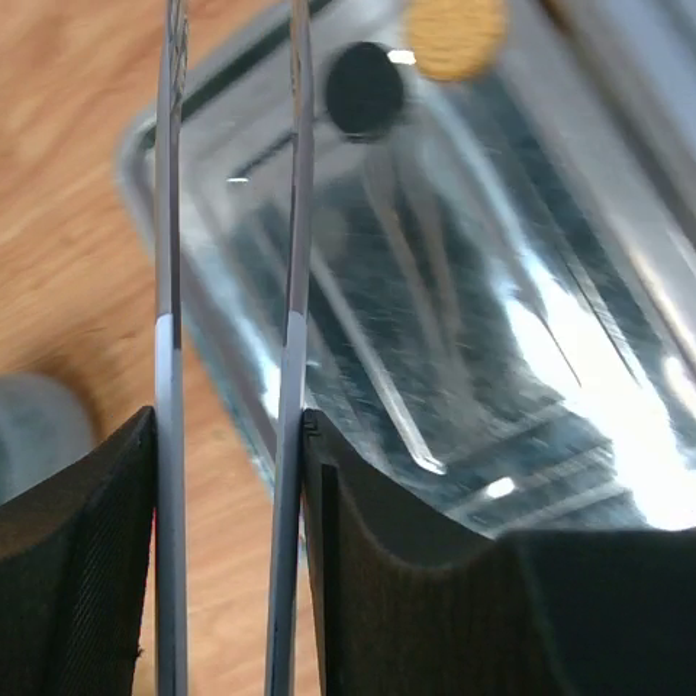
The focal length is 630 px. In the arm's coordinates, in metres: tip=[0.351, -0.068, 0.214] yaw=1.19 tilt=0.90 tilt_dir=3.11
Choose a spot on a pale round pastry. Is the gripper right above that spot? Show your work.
Pale round pastry: pixel (454, 28)
Where the gripper would land: (398, 366)
Error right in the image: about 0.029 m
Error up in the image: about 0.168 m
Image right, in the arm's axes = (cos(yaw), sin(yaw)) = (cos(1.19), sin(1.19)) = (0.372, 0.928)
Image up, in the arm's axes = (-sin(yaw), cos(yaw)) = (-0.928, 0.372)
Move = error right * image right + error up * image up = 0.029 * (0.372, 0.928) + 0.168 * (-0.928, 0.372) = (-0.145, 0.089) m
Goal = tip + move = (0.351, -0.068) + (-0.145, 0.089) = (0.206, 0.021) m
Distance to move = sqrt((-0.145)^2 + 0.089^2) = 0.170 m
Lined up (within 0.02 m)? 0.170 >= 0.02, so no
